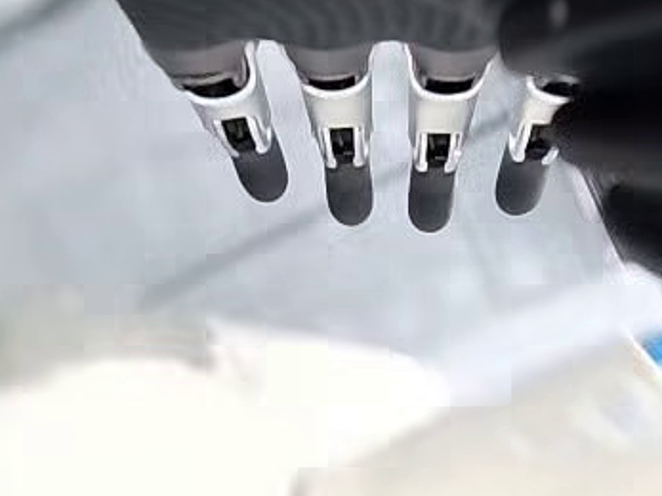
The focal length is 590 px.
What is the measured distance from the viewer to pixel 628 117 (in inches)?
2.61

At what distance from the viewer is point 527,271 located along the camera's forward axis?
0.557m

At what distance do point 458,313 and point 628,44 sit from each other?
0.528 metres

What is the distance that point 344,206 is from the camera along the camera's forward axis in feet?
0.588

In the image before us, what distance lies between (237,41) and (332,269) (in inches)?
20.64

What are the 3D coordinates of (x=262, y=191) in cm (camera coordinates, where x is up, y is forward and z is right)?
(1.6, 18.0, -1.9)

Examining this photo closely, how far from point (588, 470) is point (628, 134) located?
0.148 metres

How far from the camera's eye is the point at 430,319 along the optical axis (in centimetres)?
57.6

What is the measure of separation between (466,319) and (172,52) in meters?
0.497

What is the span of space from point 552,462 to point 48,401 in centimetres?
15.1

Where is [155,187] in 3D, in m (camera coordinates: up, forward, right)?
(0.064, 0.702, -0.192)

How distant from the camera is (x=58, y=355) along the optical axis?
184 millimetres

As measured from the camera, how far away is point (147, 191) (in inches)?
27.69

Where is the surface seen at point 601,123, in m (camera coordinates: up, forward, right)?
(0.015, 0.070, 0.033)

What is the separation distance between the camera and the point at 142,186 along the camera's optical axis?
707 millimetres

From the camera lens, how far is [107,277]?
2.284 feet

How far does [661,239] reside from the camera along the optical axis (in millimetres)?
76
